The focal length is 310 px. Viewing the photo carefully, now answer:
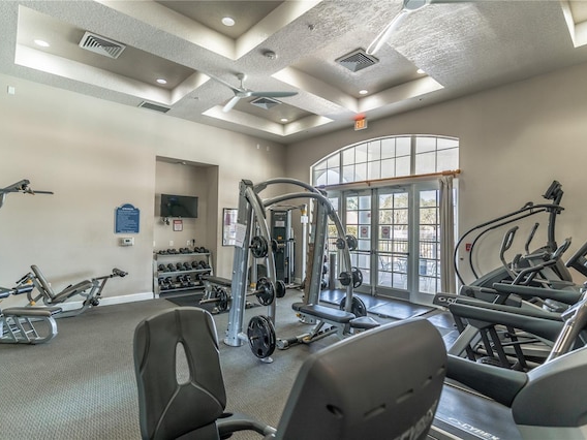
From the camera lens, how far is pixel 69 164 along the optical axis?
17.6 feet

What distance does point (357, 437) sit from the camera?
1.82ft

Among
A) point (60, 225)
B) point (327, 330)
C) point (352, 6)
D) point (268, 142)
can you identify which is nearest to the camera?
point (352, 6)

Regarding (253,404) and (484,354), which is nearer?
(253,404)

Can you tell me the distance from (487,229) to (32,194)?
276 inches

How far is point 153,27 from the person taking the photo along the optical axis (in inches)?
136

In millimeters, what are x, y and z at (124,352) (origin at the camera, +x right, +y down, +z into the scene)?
(-1960, 1544, 3631)

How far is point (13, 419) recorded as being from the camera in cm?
237

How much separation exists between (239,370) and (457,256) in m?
4.07

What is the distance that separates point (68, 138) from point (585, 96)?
311 inches

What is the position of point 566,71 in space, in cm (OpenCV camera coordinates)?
(382, -207, 423)

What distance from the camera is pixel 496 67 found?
13.9 feet

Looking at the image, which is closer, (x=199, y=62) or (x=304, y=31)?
(x=304, y=31)

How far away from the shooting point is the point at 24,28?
4.04 meters

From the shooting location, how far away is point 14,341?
149 inches

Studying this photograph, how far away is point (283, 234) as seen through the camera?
784 centimetres

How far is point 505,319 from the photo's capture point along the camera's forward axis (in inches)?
80.2

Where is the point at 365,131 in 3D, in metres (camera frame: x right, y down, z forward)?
(1.57, -1.92, 6.67)

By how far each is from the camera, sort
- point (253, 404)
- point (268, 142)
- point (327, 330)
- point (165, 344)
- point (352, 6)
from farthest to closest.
1. point (268, 142)
2. point (327, 330)
3. point (352, 6)
4. point (253, 404)
5. point (165, 344)

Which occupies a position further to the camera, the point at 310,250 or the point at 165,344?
the point at 310,250

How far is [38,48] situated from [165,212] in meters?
3.41

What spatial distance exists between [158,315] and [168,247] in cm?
620

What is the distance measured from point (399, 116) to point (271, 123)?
298 centimetres
